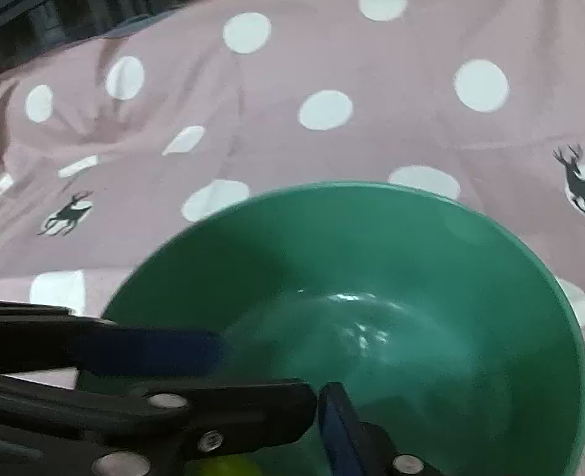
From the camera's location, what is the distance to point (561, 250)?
26.8cm

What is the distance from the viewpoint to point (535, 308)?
0.144m

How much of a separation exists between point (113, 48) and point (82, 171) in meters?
0.208

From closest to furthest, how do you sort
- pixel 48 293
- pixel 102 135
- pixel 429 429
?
pixel 429 429 < pixel 48 293 < pixel 102 135

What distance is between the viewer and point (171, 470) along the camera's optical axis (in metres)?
0.052

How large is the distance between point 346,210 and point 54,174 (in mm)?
534

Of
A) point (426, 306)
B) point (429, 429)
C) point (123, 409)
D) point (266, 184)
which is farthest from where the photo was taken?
point (266, 184)

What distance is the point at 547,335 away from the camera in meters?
0.133

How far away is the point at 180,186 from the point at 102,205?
0.331 ft

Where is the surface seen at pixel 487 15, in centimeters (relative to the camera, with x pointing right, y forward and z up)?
(25.9, 38.9, 29.4)

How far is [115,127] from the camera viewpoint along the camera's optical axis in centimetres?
56.0

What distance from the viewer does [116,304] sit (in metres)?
0.165

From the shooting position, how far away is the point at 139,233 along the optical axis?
1.163 feet

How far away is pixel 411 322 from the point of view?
213 millimetres

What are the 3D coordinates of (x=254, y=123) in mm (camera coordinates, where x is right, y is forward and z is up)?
(-46, 486, 151)

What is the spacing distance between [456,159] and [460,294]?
230 millimetres

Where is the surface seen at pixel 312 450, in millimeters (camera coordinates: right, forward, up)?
(12, 165, -102)

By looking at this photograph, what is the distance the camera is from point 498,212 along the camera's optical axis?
0.307 metres

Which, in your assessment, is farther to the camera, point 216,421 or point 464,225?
point 464,225

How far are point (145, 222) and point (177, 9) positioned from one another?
1.296ft

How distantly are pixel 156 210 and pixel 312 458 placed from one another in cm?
30.0

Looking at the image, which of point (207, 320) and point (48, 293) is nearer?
point (207, 320)

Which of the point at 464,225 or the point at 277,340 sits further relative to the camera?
the point at 277,340
